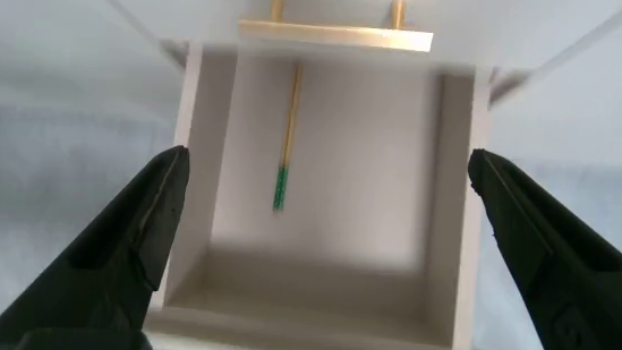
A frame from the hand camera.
Is the point at 94,148 or the point at 391,138 the nearer one? The point at 391,138
Is the point at 284,129 or the point at 282,333 the nearer one? The point at 282,333
Is the point at 257,322 or the point at 42,214 the nearer one? The point at 257,322
Is the point at 244,205 less than 48 inches away from where the picture was taken? Reply YES or NO. YES
